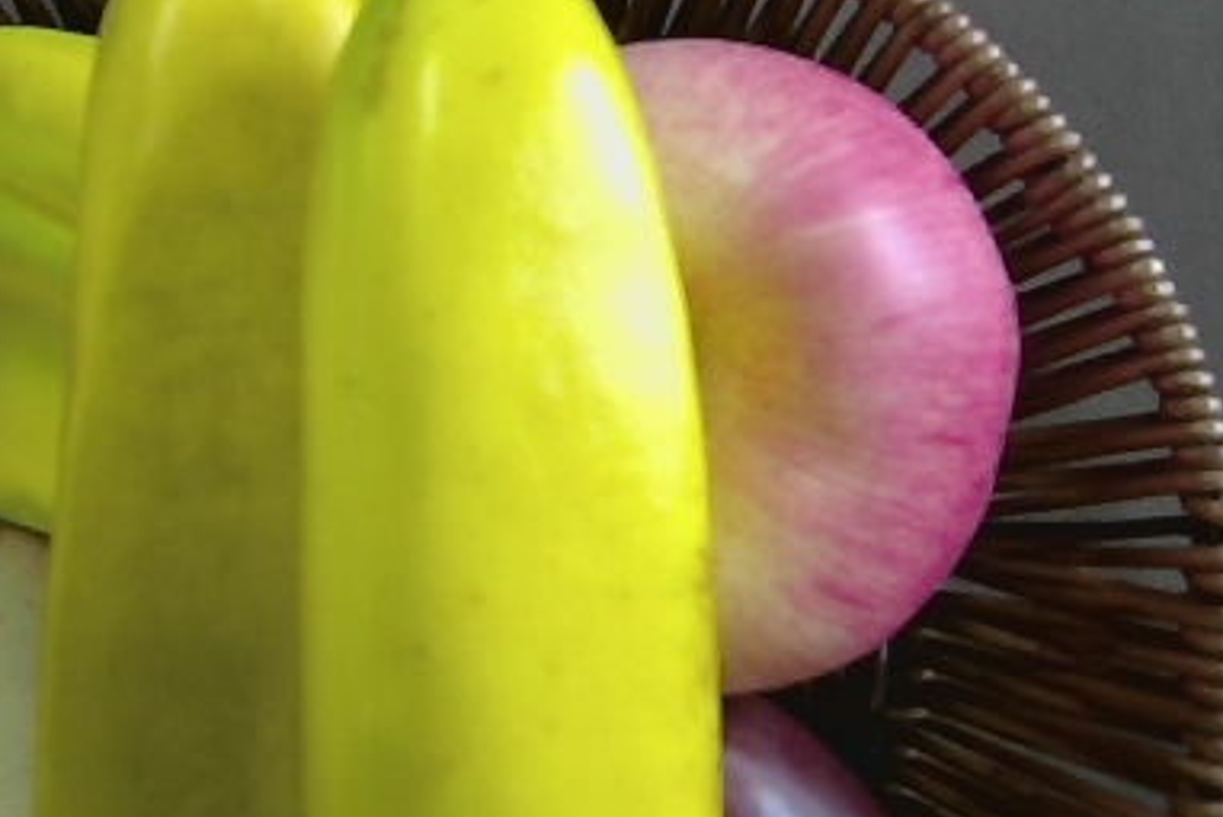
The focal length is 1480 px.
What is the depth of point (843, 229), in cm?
16.2
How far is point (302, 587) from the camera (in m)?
0.146
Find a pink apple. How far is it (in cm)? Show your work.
Location: (840, 264)
Endpoints: (800, 60), (891, 632)
Size in the image = √((891 − 800)² + (632 − 60)²) = 579 px
Physical size ≈ 6.9 cm
Depth = focal length × physical size ÷ size in the image = 1480 × 6.9 ÷ 579 = 17.6 cm
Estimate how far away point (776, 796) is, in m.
0.189
